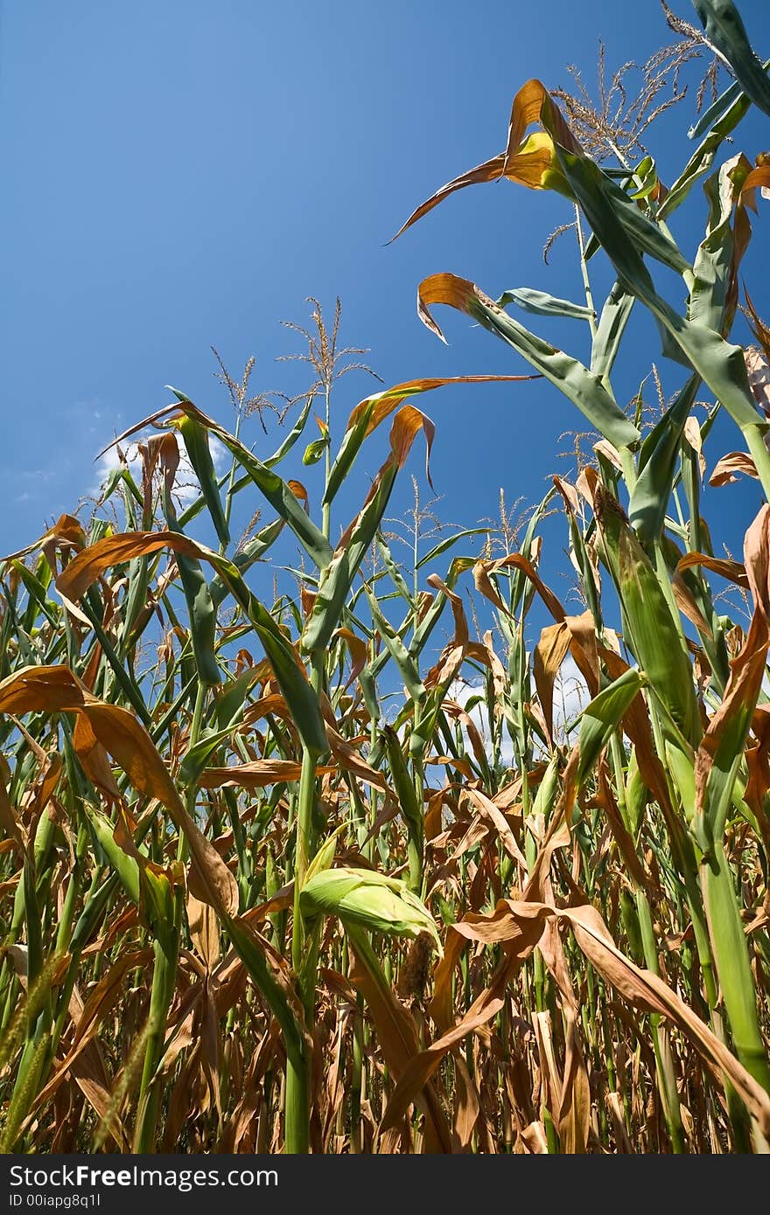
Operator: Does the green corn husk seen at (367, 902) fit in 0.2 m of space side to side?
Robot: Yes.
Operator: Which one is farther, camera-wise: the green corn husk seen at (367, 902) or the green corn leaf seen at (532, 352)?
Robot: The green corn leaf.
